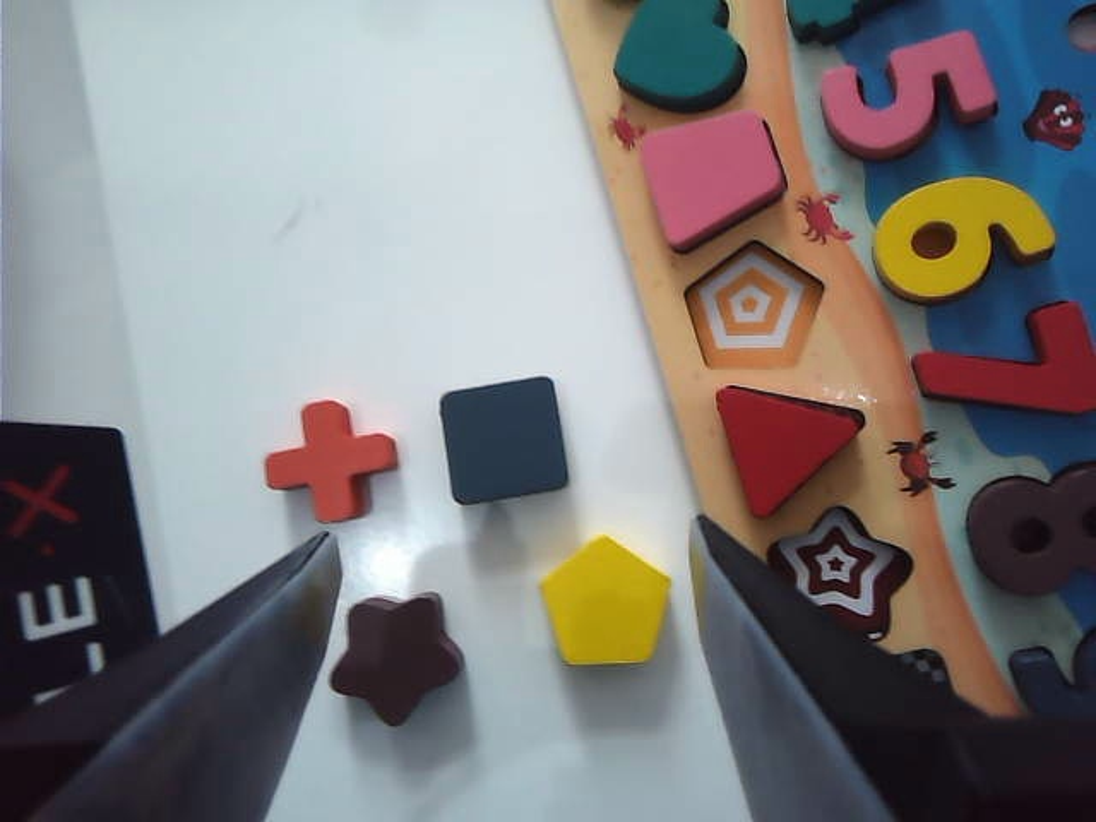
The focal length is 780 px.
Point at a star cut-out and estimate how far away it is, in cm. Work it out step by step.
Position in the image: (401, 655)
Opposite edges: (354, 605), (428, 691)
Apparent span = sqrt((428 - 354)^2 + (691 - 605)^2) = 113 px
Real span: about 3.0 cm
Depth = focal length * real span / apparent span = 780 * 3.0 / 113 = 20.7 cm
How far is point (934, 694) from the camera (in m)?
0.085
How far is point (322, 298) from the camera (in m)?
0.236
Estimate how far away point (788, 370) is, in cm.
21.0
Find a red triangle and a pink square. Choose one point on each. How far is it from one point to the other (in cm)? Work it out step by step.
Red triangle: at (781, 437), depth: about 20.3 cm
Pink square: at (713, 170), depth: about 21.2 cm
Gap in the image plane: about 7.4 cm
Depth gap = 21.2 - 20.3 = 0.9 cm
Straight-line distance = sqrt(gap in the image plane^2 + depth gap^2) = sqrt(7.4^2 + 0.9^2) = 7.5 cm
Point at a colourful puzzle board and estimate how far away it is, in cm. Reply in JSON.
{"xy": [862, 334], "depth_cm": 20.5}
